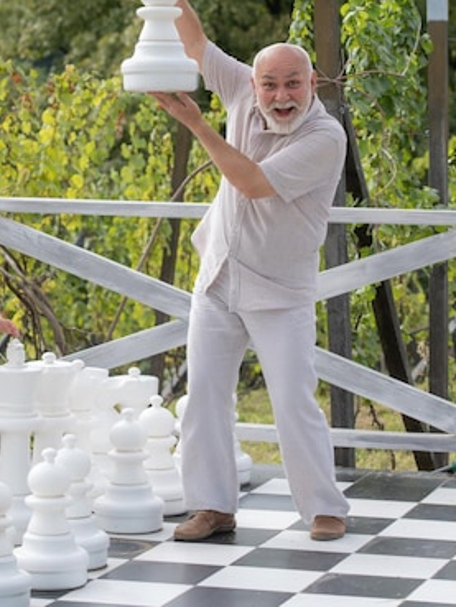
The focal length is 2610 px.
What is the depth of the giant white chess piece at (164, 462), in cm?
809.5
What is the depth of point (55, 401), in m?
7.453
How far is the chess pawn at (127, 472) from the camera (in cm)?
767.8
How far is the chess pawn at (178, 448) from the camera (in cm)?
815.7
